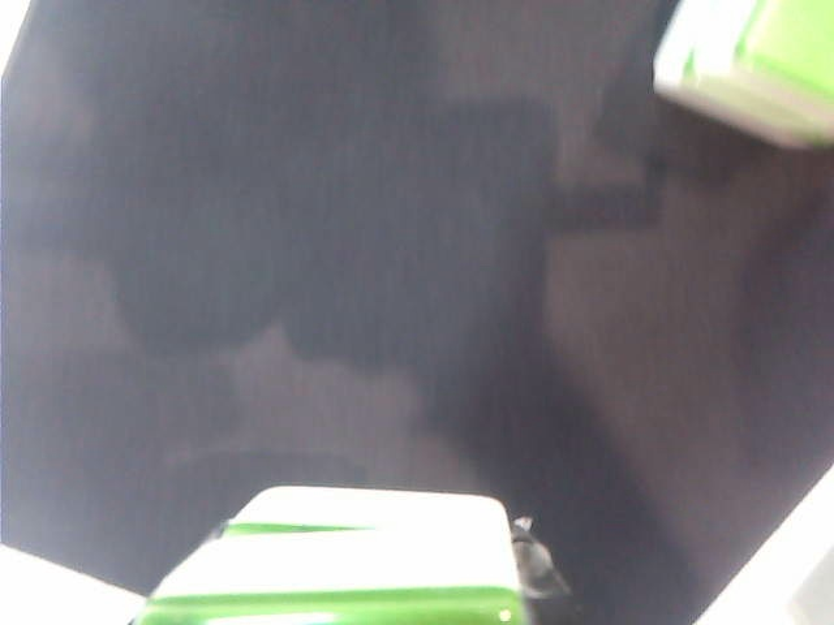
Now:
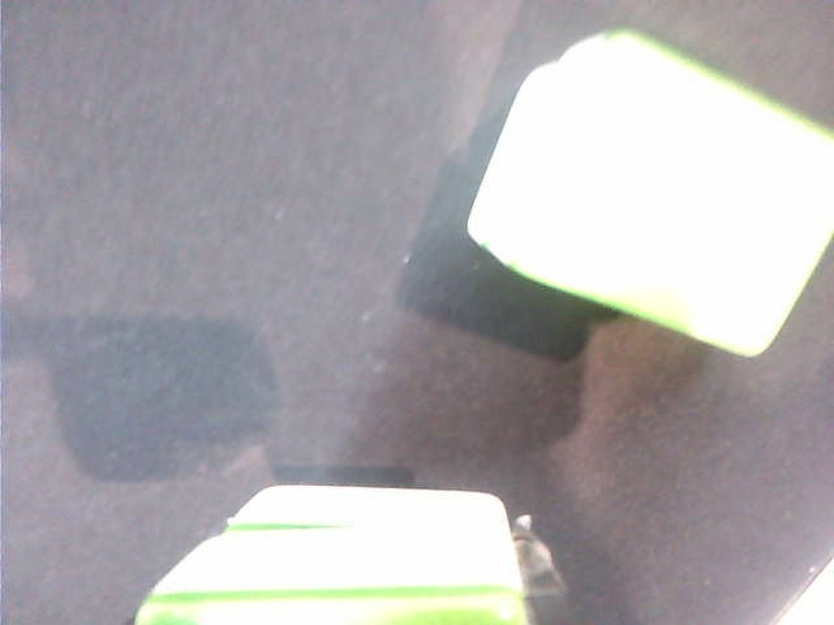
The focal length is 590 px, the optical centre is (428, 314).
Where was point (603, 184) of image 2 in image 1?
out of view
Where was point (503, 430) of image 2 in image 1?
[659, 247]
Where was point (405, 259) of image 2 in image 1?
[597, 97]
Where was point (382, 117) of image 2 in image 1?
out of view
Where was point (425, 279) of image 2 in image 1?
[610, 114]
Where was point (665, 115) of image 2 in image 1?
out of view
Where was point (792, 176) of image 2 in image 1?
out of view
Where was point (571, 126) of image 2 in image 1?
out of view
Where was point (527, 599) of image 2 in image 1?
on the gripper
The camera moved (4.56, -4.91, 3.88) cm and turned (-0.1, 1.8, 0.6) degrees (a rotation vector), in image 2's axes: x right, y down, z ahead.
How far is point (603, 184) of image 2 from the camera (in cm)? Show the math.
Same point in image 1: out of view, so can't triangulate
Estimated depth ≈ 8.3 cm
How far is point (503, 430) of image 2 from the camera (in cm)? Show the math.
Same point in image 1: (659, 247)
Lens distortion: small
Corrected for the turn = (659, 247) rotated by (0.1, -1.8, -0.6) degrees = (637, 244)
Shift in y = 244 − 430 = -186 px
Pixels from centre = 244 − 314 = -70 px
Depth = (focal length × move down − pixels from centre × move ahead) / shift = (590 × (-4.91) − (-70) × 3.88) / (-186) = (-2896.9 − (-271.6)) / (-186) = -2625.3 / (-186) = 14.1 cm
